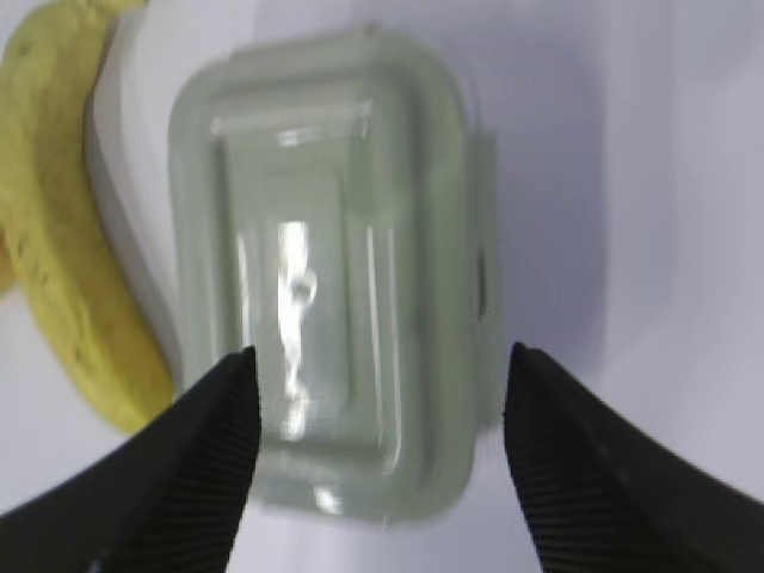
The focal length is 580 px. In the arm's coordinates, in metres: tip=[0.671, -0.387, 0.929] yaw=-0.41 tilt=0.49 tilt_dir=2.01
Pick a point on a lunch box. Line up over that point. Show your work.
Lunch box: pixel (328, 275)
Where the gripper would land: (439, 335)
Gap right in the picture ≈ -0.034 m
Gap up in the picture ≈ 0.017 m
Picture right, in the arm's axes = (cos(yaw), sin(yaw)) = (cos(-0.41), sin(-0.41)) = (0.917, -0.399)
Picture up, in the arm's axes = (-sin(yaw), cos(yaw)) = (0.399, 0.917)
Move = gap right · picture right + gap up · picture up = -0.034 · (0.917, -0.399) + 0.017 · (0.399, 0.917) = (-0.024, 0.029) m
Goal = tip + move = (0.671, -0.387) + (-0.024, 0.029) = (0.647, -0.358) m
Length of the move = √((-0.024)² + 0.029²) = 0.038 m
Lined up before moving (within 0.02 m)? 0.038 ≥ 0.02, so no
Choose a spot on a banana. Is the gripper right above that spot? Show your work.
Banana: pixel (72, 251)
Where the gripper would land: (439, 335)
Gap right in the picture ≈ -0.172 m
Gap up in the picture ≈ 0.017 m
Picture right, in the arm's axes = (cos(yaw), sin(yaw)) = (cos(-0.41), sin(-0.41)) = (0.917, -0.399)
Picture up, in the arm's axes = (-sin(yaw), cos(yaw)) = (0.399, 0.917)
Move = gap right · picture right + gap up · picture up = -0.172 · (0.917, -0.399) + 0.017 · (0.399, 0.917) = (-0.151, 0.084) m
Goal = tip + move = (0.671, -0.387) + (-0.151, 0.084) = (0.520, -0.303) m
Length of the move = √((-0.151)² + 0.084²) = 0.173 m
Lined up (within 0.02 m)? 0.173 ≥ 0.02, so no
